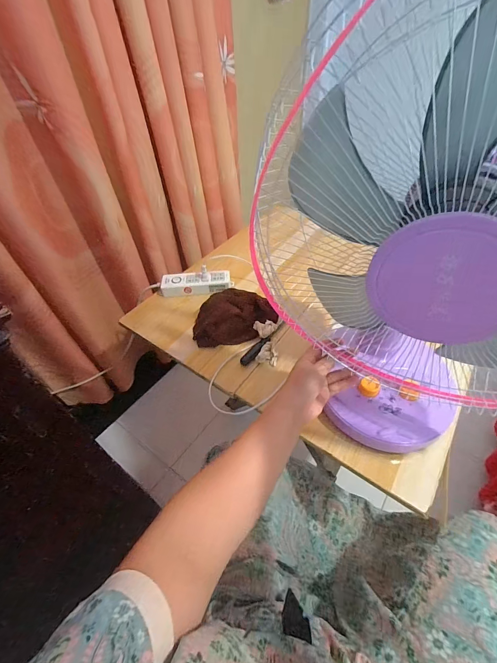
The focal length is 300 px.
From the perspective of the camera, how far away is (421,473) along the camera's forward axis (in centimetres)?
46.2

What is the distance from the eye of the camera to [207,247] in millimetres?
1078

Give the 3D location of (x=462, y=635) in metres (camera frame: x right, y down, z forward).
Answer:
(0.261, 0.370, 0.369)

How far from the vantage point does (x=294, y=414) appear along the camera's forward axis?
0.396 meters

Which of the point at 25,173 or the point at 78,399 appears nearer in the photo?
the point at 25,173

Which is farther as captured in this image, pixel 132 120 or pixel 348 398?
pixel 132 120

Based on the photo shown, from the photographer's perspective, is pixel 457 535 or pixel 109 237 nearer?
pixel 457 535

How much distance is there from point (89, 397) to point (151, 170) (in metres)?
0.761

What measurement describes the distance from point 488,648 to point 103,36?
1.185 metres

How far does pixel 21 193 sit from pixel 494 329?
0.889 m

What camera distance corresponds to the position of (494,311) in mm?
241

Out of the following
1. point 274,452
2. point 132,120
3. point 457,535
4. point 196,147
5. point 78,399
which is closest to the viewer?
point 274,452

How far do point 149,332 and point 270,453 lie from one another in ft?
1.392

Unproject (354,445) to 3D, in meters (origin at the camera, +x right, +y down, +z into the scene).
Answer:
(0.174, 0.187, 0.498)

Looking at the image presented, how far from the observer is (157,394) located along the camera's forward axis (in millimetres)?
1246

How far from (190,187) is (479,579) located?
1064mm

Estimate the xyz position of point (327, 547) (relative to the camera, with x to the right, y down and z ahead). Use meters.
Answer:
(0.162, 0.445, 0.624)

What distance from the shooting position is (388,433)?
1.537ft

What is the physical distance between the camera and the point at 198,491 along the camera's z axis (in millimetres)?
327

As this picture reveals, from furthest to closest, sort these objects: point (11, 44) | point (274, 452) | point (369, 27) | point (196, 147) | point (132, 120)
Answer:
1. point (196, 147)
2. point (132, 120)
3. point (11, 44)
4. point (274, 452)
5. point (369, 27)

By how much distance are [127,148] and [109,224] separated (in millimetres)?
195

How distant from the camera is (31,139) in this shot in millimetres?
687

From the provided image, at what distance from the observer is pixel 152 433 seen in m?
1.235
